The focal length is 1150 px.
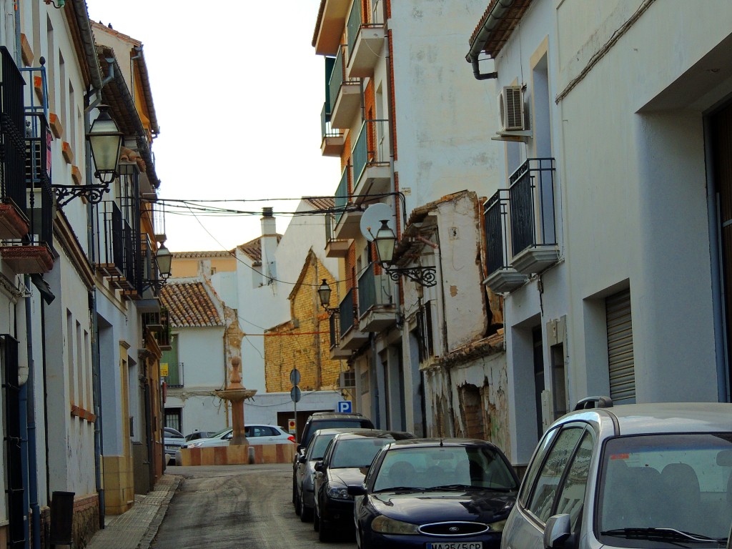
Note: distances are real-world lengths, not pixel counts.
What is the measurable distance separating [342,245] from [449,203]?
48.7ft

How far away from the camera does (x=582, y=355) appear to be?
13320 mm

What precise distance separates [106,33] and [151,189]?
4462 millimetres

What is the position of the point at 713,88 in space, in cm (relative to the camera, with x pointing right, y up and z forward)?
(309, 166, 1022)

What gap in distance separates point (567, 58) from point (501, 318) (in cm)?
985

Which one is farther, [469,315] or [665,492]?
[469,315]

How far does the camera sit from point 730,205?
34.6 ft

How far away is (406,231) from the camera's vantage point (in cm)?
2362

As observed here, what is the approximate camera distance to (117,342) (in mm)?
22516

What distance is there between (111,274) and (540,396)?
7.78 metres

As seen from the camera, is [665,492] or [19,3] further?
[19,3]

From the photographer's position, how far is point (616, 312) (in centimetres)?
1280

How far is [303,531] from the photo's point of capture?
17344 millimetres

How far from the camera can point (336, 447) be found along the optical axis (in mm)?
17438

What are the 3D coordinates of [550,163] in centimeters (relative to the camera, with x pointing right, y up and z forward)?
(230, 139, 1433)

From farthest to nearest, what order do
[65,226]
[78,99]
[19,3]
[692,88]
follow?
[78,99] → [65,226] → [19,3] → [692,88]

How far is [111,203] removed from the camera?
20859 mm

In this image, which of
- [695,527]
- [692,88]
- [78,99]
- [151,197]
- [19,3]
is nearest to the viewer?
[695,527]

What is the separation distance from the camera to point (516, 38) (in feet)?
52.2

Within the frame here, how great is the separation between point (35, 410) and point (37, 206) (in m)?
2.43

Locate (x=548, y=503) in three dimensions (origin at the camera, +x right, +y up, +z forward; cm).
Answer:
(98, -123, 617)

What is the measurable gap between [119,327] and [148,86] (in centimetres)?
1076

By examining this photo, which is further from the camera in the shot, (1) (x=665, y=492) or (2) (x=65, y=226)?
(2) (x=65, y=226)
